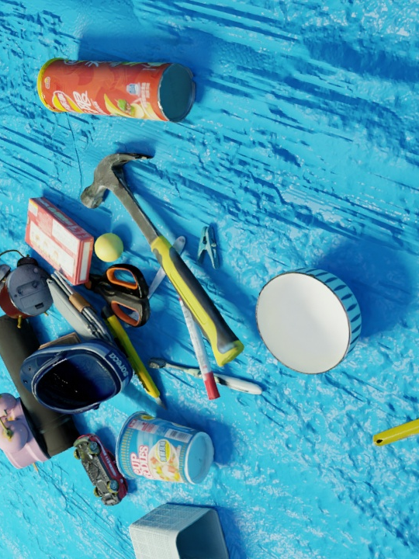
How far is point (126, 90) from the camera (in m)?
0.864
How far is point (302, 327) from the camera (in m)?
0.753
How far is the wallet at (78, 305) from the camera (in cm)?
105.6
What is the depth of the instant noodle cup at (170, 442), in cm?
99.2
